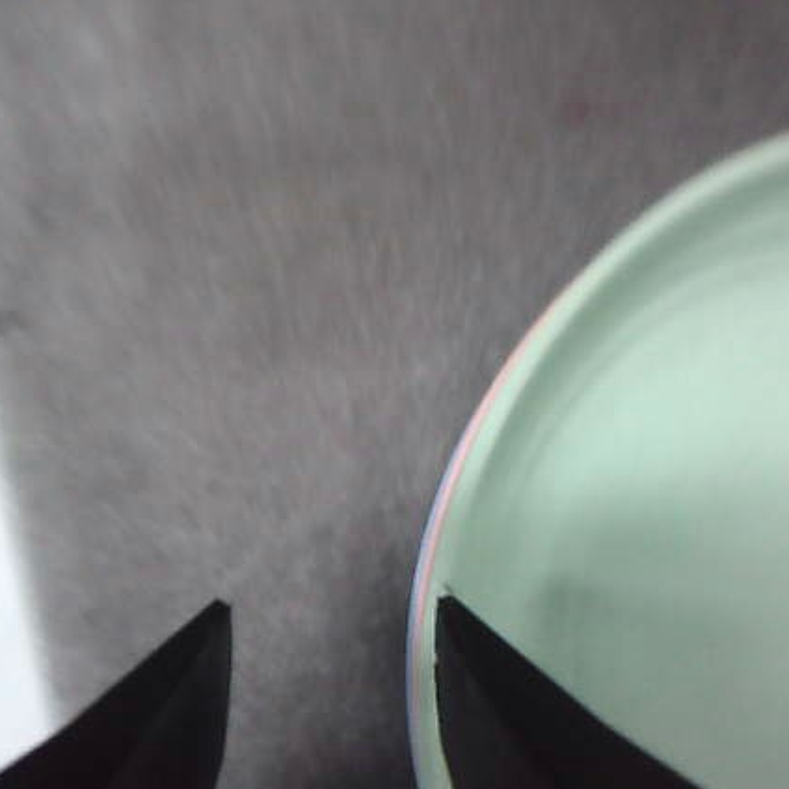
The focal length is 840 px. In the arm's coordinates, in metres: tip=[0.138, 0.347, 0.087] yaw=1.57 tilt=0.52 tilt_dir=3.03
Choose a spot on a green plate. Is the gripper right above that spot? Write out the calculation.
Green plate: at (674, 505)
Where the gripper would land: (315, 601)
Error right in the image ≈ 0.072 m
Error up in the image ≈ 0.021 m
Image right, in the arm's axes = (cos(yaw), sin(yaw)) = (cos(1.57), sin(1.57)) = (0.001, 1.000)
Image up, in the arm's axes = (-sin(yaw), cos(yaw)) = (-1.000, 0.001)
Move = error right × image right + error up × image up = 0.072 × (0.001, 1.000) + 0.021 × (-1.000, 0.001) = (-0.021, 0.072) m
Target = tip + move = (0.138, 0.347) + (-0.021, 0.072) = (0.117, 0.419) m
Distance to move = √((-0.021)² + 0.072²) = 0.075 m
Lined up (within 0.02 m)? 0.075 ≥ 0.02, so no
